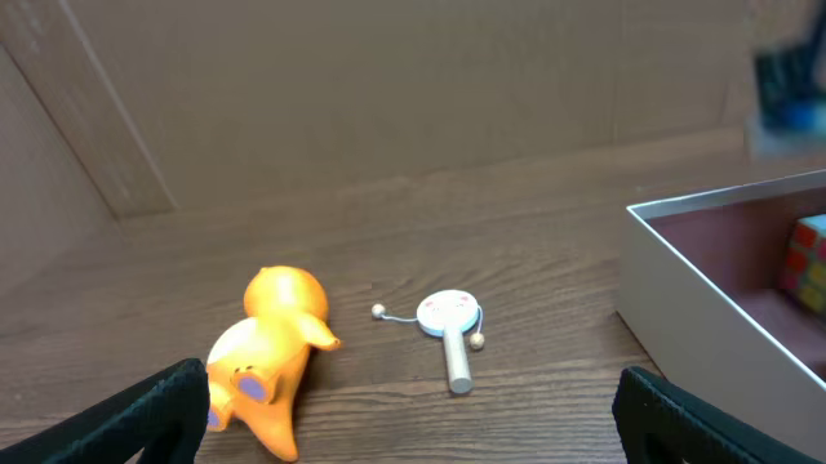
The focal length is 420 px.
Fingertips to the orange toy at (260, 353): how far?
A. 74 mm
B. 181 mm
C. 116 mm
B

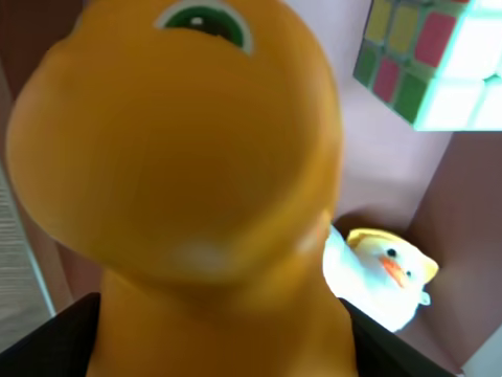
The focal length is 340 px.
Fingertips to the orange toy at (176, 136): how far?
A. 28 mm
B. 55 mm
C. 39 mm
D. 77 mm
B

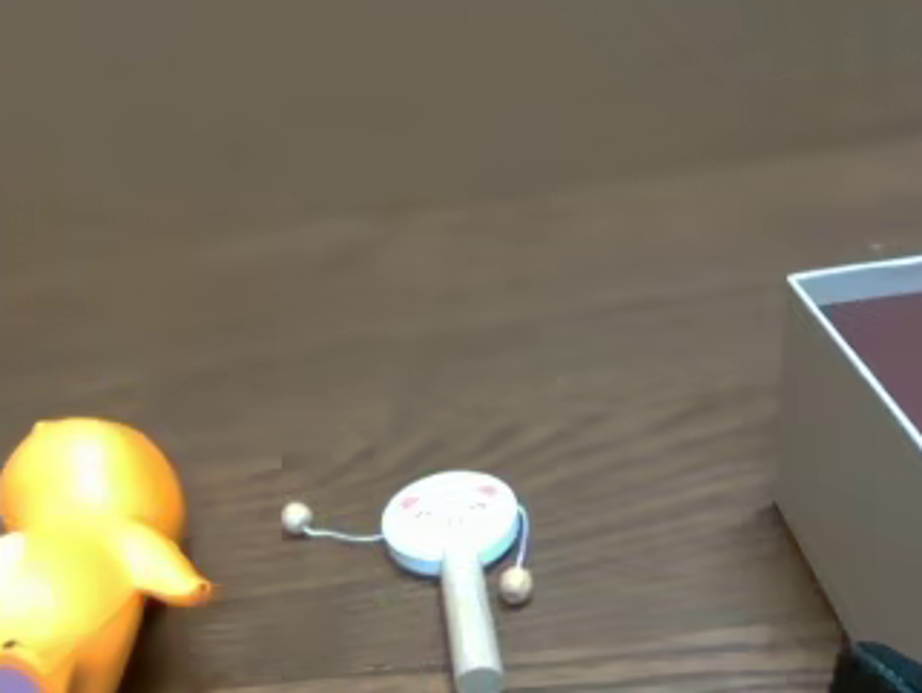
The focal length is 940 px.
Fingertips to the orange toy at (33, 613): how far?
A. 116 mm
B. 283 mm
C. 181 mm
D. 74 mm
C

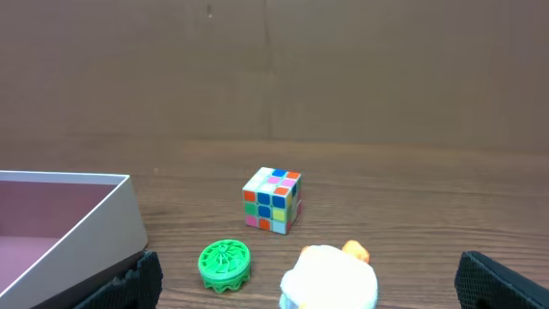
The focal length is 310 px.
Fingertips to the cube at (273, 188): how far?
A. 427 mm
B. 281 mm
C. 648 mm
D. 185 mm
B

